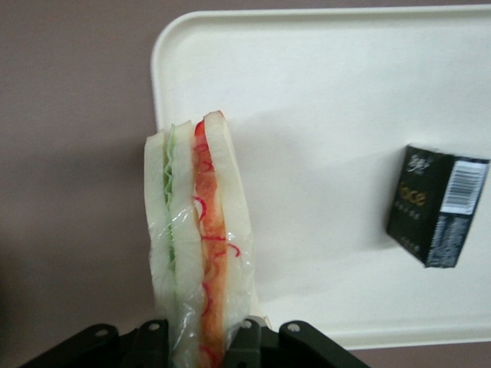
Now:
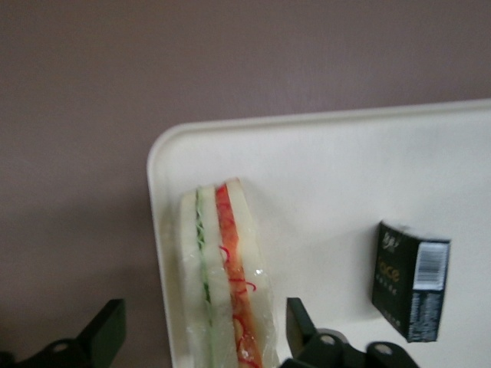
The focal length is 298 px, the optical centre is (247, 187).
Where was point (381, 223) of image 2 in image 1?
[408, 146]
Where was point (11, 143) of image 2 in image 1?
out of view
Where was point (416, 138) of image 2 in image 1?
[464, 48]
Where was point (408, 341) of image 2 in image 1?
[426, 266]
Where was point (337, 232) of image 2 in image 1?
[359, 154]
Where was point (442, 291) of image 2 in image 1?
[471, 216]
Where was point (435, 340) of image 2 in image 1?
[454, 266]
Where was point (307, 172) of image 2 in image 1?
[332, 81]
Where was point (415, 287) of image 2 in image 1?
[443, 209]
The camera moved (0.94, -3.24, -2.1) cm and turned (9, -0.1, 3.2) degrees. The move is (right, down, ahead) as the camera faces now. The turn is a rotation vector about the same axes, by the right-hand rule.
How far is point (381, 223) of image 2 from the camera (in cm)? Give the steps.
In image 1: (408, 146)
Lens distortion: small
Without the rotation = (408, 146) rotated by (-9, 0.1, -3.2) degrees = (406, 184)
Parallax in y = 184 - 223 = -39 px
Pixels from centre = 184 - 187 = -3 px
Depth = (focal length * move down - pixels from centre * move ahead) / parallax = (298 * (-3.24) - (-3) * (-2.1)) / (-39) = (-965.52 - 6.3) / (-39) = -971.82 / (-39) = 24.9 cm
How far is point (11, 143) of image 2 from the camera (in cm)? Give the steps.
In image 1: out of view, so can't triangulate
Depth by eye: about 22.9 cm
